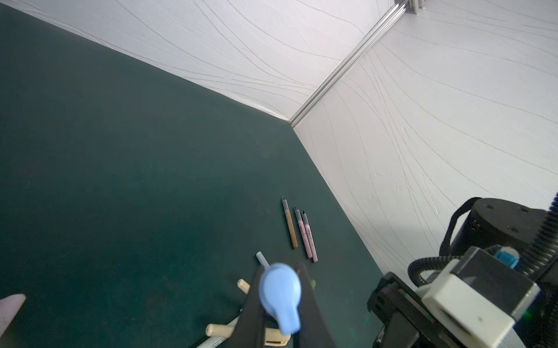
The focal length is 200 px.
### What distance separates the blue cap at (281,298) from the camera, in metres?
The camera is 0.07 metres from the blue cap at (281,298).

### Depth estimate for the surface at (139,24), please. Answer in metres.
0.40 metres, roughly.

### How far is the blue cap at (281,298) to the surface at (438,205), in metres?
Estimated: 0.71 metres.

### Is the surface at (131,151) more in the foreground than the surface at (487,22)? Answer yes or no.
yes

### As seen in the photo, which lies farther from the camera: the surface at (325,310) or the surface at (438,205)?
That would be the surface at (438,205).

